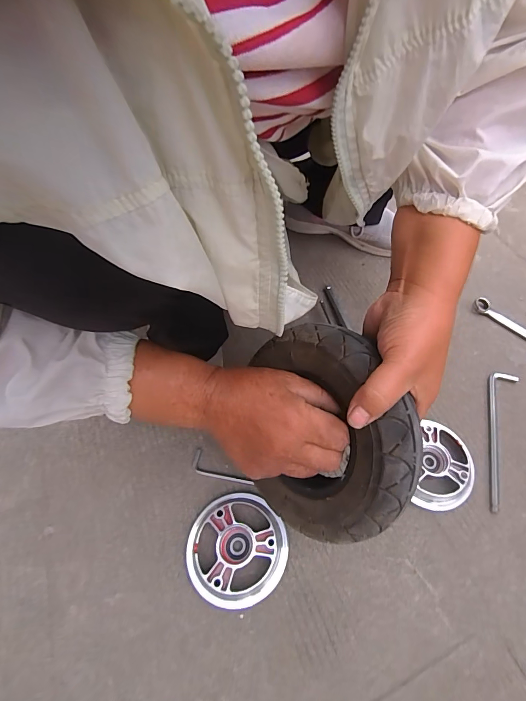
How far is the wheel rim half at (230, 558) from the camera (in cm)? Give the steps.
Edge pixels: (237, 491), (237, 611)
Physical size ≈ 12.7 cm
Apparent size = 611 - 491 = 120 px
Focal length ≈ 350 px
Depth = focal length × physical size / apparent size = 350 × 12.7 / 120 = 37.0 cm
